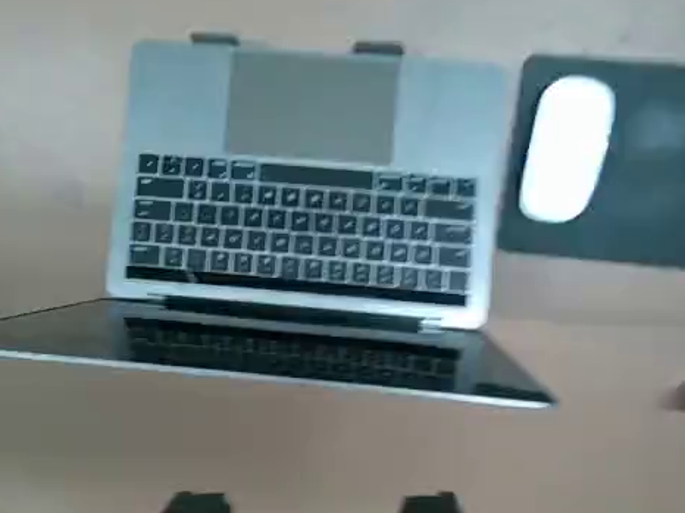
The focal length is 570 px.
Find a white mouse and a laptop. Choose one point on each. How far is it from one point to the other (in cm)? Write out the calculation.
White mouse: at (574, 121), depth ≈ 45.2 cm
Laptop: at (306, 221), depth ≈ 45.4 cm
Difference in the image plane ≈ 22.8 cm
Depth difference = 45.4 − 45.2 = 0.2 cm
Total distance = √(difference in the image plane² + depth difference²) = √(22.8² + 0.2²) = 22.8 cm
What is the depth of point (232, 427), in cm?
60.0
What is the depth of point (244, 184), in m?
0.46
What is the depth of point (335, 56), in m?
0.45
